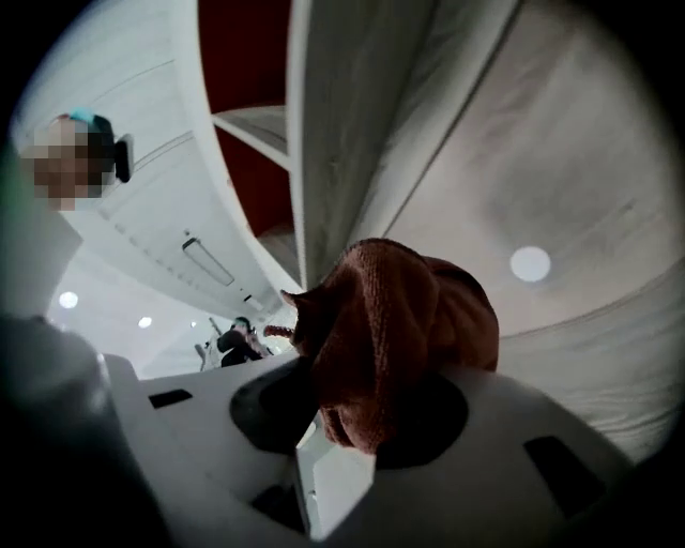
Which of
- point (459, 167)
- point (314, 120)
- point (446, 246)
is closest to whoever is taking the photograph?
point (314, 120)

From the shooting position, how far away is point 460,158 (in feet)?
0.393

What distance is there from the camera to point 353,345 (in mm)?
79

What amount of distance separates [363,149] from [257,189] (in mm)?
292

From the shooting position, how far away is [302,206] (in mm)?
142

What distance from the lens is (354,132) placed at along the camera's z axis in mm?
111

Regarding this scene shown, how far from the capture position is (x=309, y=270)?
0.292m

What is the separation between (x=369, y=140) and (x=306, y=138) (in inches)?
3.14

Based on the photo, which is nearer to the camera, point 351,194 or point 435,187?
point 435,187

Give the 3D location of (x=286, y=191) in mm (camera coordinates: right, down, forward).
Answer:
(-158, -212, 395)

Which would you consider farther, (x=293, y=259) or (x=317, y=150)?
(x=293, y=259)

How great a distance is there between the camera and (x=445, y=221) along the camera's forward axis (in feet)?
0.574

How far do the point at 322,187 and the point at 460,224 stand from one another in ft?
0.528

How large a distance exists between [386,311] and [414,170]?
0.162 meters

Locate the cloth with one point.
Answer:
[398, 316]

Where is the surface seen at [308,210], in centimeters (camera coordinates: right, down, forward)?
(-3.6, -6.0, 15.4)

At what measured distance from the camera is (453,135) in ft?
0.358

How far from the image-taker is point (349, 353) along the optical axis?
0.257 ft
